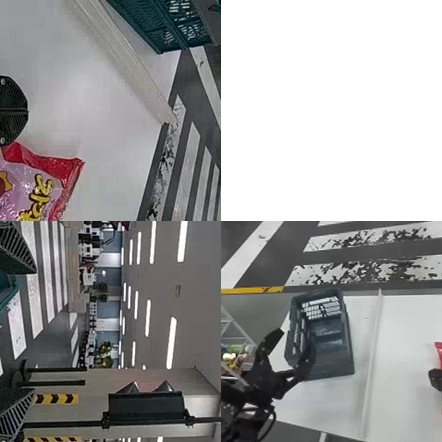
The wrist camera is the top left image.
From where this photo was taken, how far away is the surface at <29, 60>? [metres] 0.239
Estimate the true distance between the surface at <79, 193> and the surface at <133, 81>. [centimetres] 23.9
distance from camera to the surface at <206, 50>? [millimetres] 3819
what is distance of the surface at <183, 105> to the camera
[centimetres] 290.8
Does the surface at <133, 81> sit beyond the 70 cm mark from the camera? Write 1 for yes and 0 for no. 0
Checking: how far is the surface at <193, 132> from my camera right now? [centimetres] 324.9
